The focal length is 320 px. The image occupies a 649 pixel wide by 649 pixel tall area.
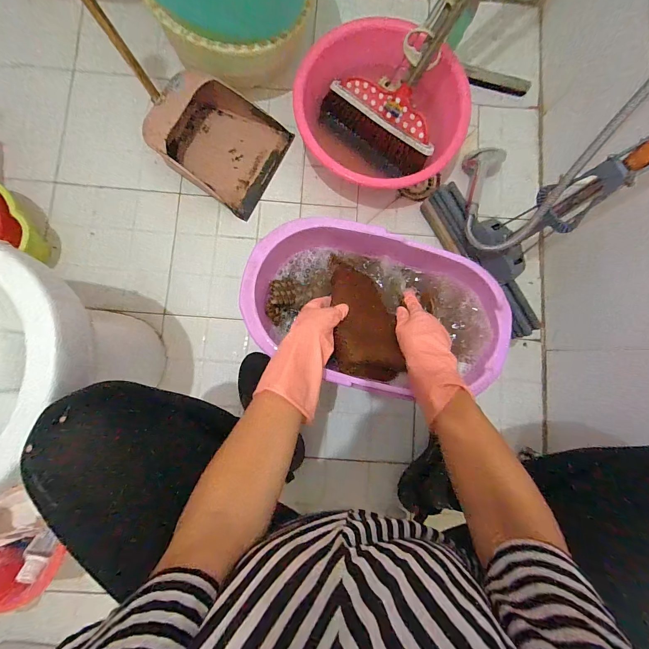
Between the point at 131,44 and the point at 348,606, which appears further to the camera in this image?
the point at 131,44

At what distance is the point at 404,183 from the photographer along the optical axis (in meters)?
0.777

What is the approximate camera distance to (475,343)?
1.920 ft

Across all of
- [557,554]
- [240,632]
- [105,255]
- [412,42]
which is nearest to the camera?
[240,632]

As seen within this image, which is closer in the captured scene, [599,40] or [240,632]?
[240,632]

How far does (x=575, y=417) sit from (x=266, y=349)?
0.704m

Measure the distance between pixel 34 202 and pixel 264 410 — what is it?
35.09 inches

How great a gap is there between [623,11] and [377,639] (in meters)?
1.109

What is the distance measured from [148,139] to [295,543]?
2.819ft

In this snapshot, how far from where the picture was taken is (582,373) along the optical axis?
0.705 m

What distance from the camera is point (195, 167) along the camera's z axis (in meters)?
0.842

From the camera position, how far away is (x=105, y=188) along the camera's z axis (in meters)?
0.857

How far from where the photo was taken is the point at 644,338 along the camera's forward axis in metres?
0.563

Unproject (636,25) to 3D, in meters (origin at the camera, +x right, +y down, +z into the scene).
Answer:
(0.610, -0.584, 0.602)

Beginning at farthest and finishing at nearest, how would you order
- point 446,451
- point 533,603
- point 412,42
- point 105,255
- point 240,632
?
point 105,255, point 412,42, point 446,451, point 533,603, point 240,632

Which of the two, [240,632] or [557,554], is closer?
[240,632]

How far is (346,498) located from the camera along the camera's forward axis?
769mm

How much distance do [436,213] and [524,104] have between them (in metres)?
0.432

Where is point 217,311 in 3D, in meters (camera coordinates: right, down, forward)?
(-0.269, -0.034, 0.820)

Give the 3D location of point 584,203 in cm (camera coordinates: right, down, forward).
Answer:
(39.9, -18.5, 48.3)

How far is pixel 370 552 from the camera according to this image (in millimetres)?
259

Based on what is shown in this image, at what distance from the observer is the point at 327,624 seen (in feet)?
0.676

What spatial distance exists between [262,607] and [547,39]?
1340mm
